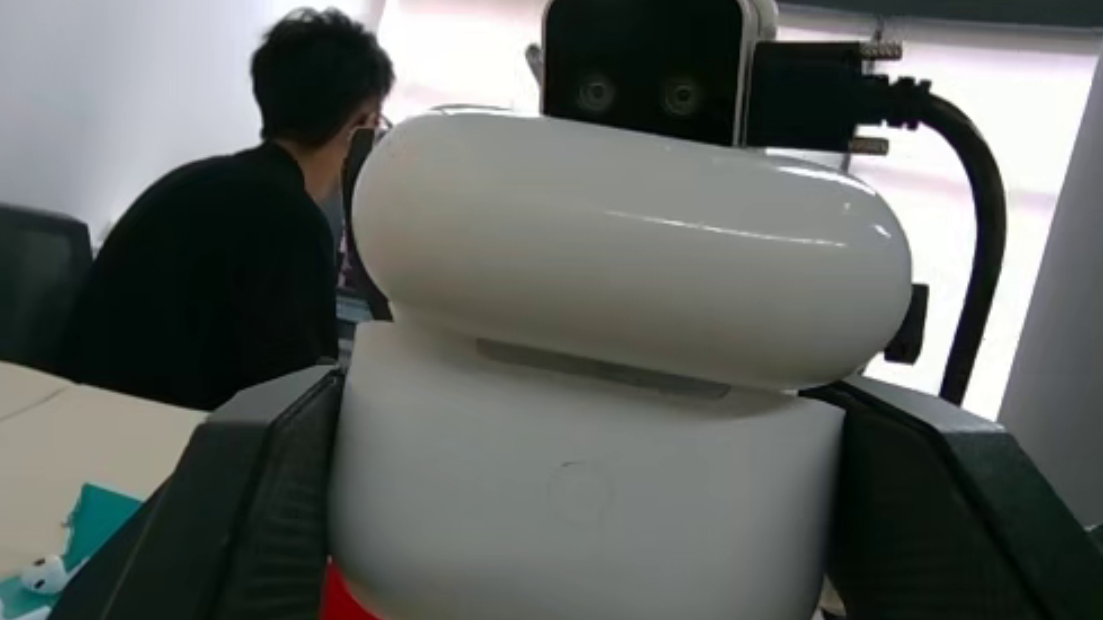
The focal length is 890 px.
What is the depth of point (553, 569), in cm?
8.3
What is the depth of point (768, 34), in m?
0.174
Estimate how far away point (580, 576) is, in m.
0.083
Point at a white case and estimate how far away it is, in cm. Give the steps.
Pixel: (616, 393)
Edges: (350, 360), (840, 441)
Span in pixels = √((840 - 350)² + (441 - 360)²) = 497 px
True span ≈ 4.9 cm
Depth = focal length × true span / span in pixels = 890 × 4.9 / 497 = 8.8 cm
